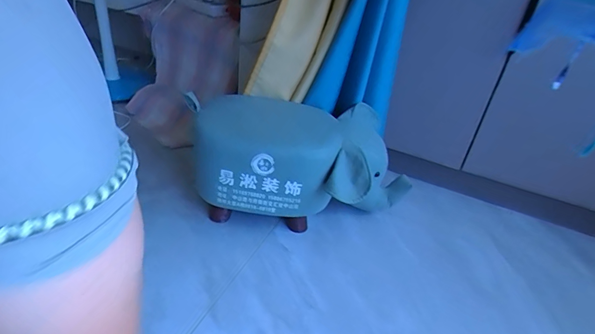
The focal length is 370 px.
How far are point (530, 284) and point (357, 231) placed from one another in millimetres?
371

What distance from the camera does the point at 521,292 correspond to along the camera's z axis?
0.75 metres

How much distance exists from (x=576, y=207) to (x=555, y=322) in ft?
1.09

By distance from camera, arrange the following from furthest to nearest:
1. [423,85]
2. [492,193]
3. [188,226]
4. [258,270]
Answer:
[423,85] > [492,193] > [188,226] > [258,270]

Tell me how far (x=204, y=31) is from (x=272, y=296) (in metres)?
0.79

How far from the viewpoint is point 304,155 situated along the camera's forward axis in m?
0.69

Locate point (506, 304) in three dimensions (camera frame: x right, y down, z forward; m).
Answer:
(0.409, 0.269, 0.713)

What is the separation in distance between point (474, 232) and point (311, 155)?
0.49 meters

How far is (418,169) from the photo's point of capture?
3.459 ft

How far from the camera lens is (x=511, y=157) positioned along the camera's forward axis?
82.6cm

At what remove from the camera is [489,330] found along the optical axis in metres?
0.65

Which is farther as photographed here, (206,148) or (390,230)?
(390,230)

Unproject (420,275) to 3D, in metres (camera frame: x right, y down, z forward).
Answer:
(0.255, 0.226, 0.757)

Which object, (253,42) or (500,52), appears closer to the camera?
(500,52)

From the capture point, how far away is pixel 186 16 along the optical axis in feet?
3.67

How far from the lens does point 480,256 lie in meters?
0.83

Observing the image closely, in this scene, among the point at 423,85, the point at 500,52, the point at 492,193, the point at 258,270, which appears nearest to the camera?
the point at 500,52

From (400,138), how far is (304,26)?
0.84 meters

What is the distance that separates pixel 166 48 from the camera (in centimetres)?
110.9

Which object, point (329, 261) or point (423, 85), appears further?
point (423, 85)

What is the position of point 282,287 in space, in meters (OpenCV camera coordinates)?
(-0.029, 0.229, 0.692)

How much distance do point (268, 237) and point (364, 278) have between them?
219 millimetres

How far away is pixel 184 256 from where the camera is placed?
2.355 feet
